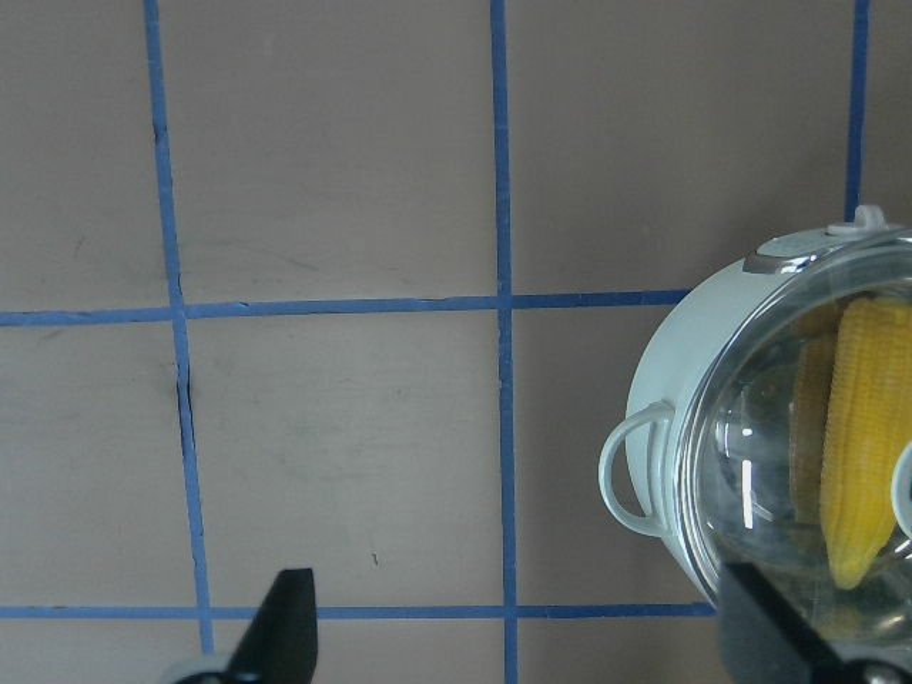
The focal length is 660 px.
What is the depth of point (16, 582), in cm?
52.1
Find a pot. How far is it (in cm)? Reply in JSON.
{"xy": [670, 413], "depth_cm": 35.3}
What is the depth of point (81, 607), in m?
0.52
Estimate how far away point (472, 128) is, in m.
0.46
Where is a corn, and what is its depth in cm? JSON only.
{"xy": [862, 470], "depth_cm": 38.6}
